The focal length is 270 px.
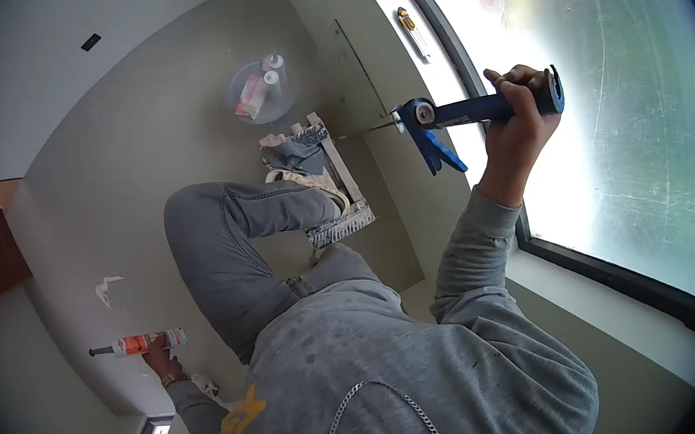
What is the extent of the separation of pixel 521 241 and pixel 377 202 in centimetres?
93.6

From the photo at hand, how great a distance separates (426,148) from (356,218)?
0.539 meters

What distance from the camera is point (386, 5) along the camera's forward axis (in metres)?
0.536

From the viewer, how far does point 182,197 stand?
454 millimetres

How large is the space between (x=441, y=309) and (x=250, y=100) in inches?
37.24

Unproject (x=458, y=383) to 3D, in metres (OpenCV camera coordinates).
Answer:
(0.094, 0.140, 0.175)

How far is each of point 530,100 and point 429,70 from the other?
47.8 centimetres

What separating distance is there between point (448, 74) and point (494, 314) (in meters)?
0.601

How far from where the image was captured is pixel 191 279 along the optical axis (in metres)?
0.441

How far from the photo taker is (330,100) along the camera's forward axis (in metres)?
1.252

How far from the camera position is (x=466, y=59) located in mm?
559

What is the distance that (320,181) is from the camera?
904 millimetres

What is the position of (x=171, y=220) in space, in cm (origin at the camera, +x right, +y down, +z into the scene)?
(-35.6, 1.2, 45.0)

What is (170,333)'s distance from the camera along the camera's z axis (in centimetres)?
53.3

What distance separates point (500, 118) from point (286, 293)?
48.3cm

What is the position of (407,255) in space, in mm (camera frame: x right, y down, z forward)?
(364, 237, 1572)

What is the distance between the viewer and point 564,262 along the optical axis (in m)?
0.543

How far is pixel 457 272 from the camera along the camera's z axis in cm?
34.0
